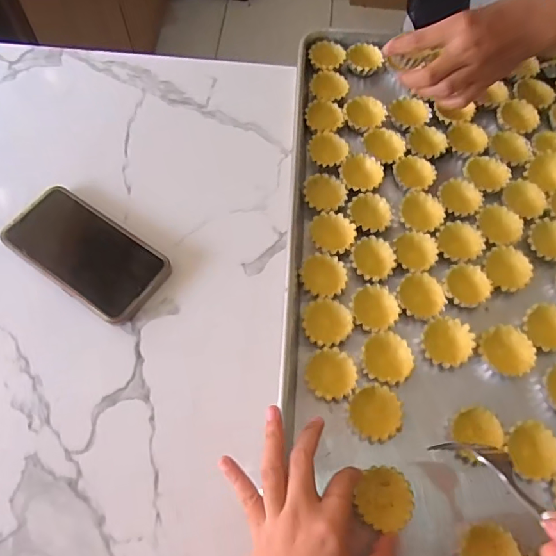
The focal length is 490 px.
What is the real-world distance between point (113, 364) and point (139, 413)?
5.1 centimetres

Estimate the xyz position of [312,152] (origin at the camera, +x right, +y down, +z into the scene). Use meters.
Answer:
(0.036, -0.132, 0.521)

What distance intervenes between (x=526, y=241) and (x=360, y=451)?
0.26 meters

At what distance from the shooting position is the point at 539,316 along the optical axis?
1.459 ft

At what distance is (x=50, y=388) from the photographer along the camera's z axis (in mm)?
427

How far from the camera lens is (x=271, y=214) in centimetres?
50.5

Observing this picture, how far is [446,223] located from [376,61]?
0.770 ft

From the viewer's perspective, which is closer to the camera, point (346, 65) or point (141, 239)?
point (141, 239)

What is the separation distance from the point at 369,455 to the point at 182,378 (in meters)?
0.17

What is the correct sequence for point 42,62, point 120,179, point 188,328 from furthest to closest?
point 42,62
point 120,179
point 188,328

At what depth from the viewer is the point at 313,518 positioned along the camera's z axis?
0.32m

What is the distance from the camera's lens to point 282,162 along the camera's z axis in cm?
53.0

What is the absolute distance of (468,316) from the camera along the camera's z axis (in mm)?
459

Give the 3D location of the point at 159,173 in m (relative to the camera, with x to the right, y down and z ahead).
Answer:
(-0.127, -0.112, 0.529)

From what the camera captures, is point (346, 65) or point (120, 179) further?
point (346, 65)

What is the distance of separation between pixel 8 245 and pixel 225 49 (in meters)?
1.53

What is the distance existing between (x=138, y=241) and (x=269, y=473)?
0.837ft

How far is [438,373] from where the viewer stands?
0.44 meters

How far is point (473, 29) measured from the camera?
1.469 ft

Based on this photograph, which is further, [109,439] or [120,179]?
[120,179]

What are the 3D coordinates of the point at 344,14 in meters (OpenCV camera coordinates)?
(0.252, -0.992, 1.857)

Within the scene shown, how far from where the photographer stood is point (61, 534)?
1.237ft

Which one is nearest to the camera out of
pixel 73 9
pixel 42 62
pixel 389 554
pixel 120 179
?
pixel 389 554
